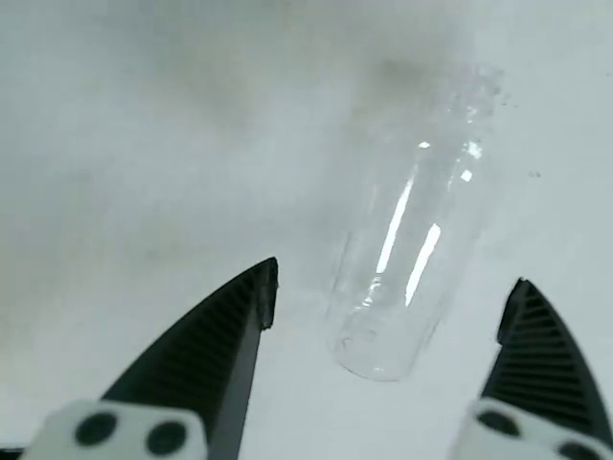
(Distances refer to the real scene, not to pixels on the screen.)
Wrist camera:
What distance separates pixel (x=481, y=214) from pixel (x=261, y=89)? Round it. About 4 in.
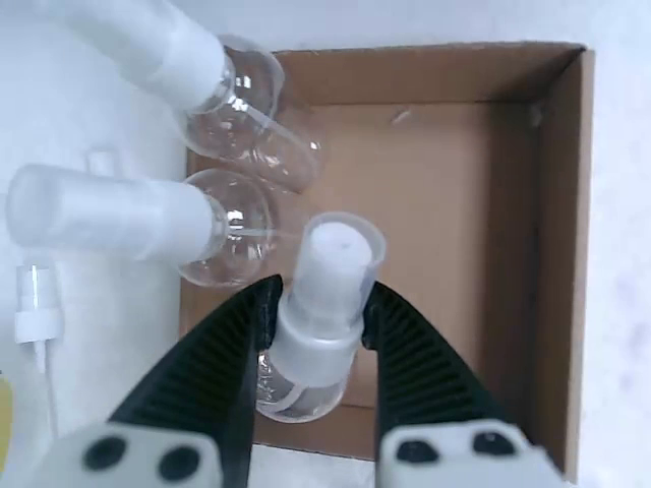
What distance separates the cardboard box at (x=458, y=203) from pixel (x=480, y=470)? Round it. About 7 in.
